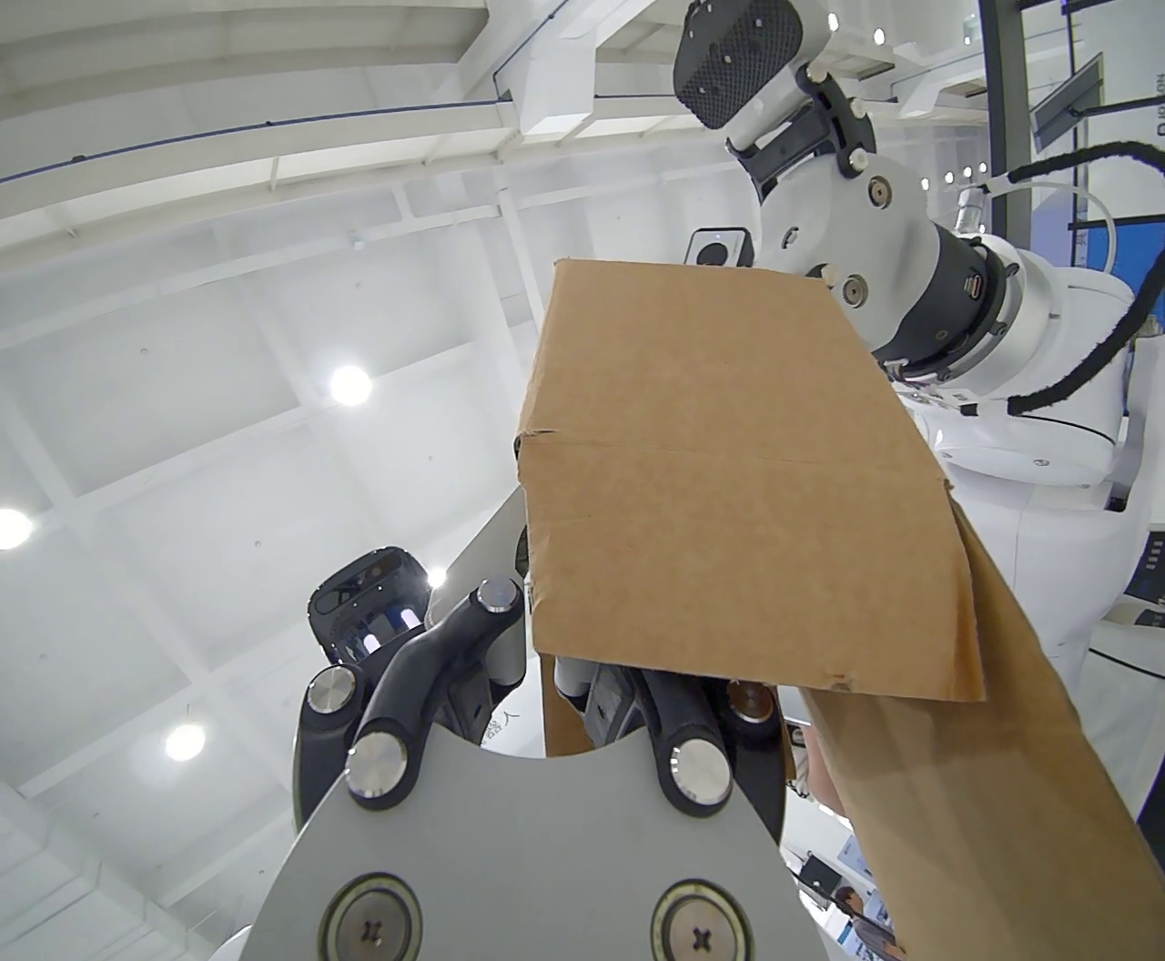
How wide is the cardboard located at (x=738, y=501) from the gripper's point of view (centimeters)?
The physical width of the cardboard located at (x=738, y=501) comes out to 7 centimeters.
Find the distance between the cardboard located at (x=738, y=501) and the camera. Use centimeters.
Relative to the camera, the cardboard located at (x=738, y=501) sits at a depth of 7 centimeters.
